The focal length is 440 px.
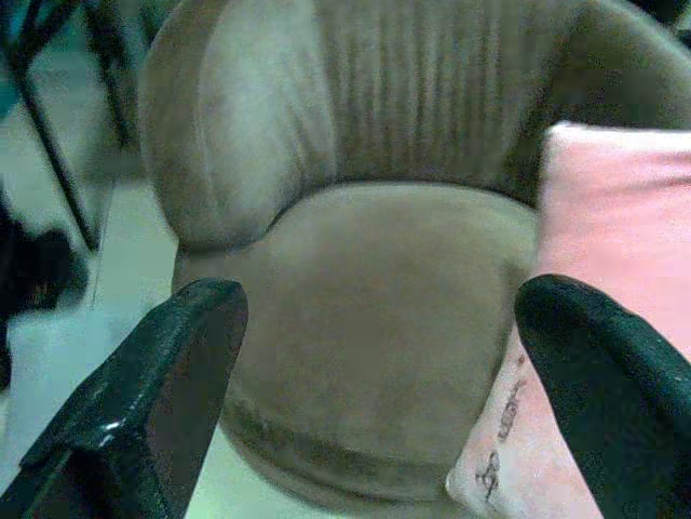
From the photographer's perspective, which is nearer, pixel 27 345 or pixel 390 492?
pixel 390 492

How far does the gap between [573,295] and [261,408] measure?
1.654ft

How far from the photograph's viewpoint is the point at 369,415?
519mm

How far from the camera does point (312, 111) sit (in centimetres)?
74.2

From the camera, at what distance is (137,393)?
0.061 meters

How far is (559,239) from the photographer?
1.390ft

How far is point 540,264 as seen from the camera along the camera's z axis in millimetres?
438

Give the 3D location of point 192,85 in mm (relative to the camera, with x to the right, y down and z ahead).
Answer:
(-201, -225, 567)

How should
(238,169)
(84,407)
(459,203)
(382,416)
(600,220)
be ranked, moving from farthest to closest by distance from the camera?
(459,203)
(238,169)
(382,416)
(600,220)
(84,407)

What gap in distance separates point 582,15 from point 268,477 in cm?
96.4

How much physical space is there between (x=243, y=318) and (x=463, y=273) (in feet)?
2.009

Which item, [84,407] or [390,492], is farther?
[390,492]

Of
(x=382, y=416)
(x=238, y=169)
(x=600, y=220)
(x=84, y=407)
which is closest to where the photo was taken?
(x=84, y=407)

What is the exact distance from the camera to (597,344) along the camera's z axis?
0.247 feet

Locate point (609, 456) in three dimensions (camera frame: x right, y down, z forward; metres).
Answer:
(0.043, 0.032, 0.071)

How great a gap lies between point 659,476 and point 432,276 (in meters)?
0.612

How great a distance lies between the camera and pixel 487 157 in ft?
2.775

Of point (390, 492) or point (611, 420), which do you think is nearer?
point (611, 420)

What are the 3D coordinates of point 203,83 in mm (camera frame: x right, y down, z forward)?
(-189, -230, 574)

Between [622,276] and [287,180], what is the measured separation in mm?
525

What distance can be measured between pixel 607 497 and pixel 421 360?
501 millimetres

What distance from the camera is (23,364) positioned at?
2.679ft

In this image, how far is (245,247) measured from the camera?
27.26 inches
